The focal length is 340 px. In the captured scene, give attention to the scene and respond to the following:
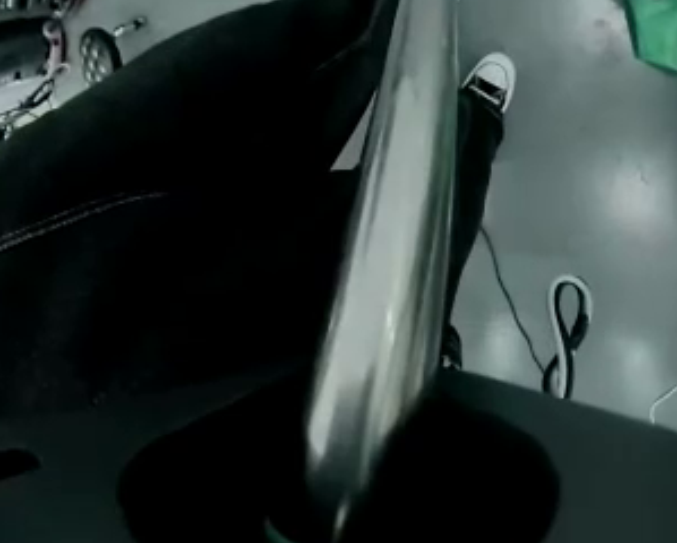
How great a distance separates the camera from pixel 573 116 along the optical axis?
22.50 inches

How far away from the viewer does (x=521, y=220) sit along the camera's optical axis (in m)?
0.77

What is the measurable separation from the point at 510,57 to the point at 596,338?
785 millimetres

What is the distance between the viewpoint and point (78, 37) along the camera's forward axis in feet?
4.67

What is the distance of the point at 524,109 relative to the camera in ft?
2.03

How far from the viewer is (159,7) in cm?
98.7

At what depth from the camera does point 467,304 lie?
101.2 cm

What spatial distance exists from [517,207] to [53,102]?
322.8 cm

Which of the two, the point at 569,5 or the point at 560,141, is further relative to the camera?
the point at 560,141

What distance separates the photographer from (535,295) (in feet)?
2.86

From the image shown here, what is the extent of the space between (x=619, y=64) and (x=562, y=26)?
138 mm

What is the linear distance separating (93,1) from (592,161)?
220.9 centimetres

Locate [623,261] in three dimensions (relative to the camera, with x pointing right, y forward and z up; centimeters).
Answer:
(68.0, 68.6, -1.1)

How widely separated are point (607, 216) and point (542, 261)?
20.0 cm

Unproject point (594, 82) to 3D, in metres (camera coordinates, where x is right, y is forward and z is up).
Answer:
(0.519, 0.511, 0.350)

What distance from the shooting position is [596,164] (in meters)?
0.60

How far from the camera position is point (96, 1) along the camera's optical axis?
1166mm

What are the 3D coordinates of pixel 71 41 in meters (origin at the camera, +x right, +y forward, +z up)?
(-1.706, 1.497, 1.308)

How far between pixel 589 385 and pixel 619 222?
575mm
